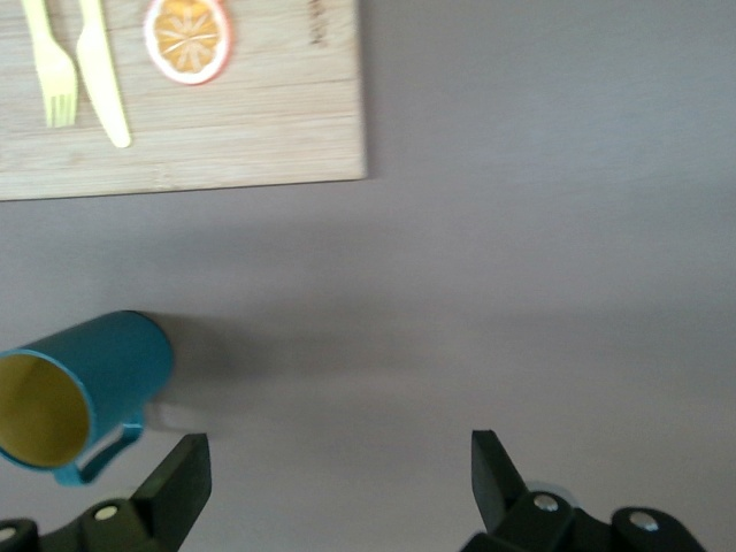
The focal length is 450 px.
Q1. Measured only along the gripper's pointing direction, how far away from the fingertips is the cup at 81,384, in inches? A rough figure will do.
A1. 4 in ahead.

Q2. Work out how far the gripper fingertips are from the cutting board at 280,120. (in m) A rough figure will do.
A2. My estimate: 0.22 m.

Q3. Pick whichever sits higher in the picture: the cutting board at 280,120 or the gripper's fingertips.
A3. The cutting board at 280,120 is higher in the picture.

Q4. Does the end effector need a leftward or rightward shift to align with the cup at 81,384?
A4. Going by the photo, left.

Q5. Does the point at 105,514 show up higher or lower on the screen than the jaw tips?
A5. In the picture, the point at 105,514 appears lower than the jaw tips.

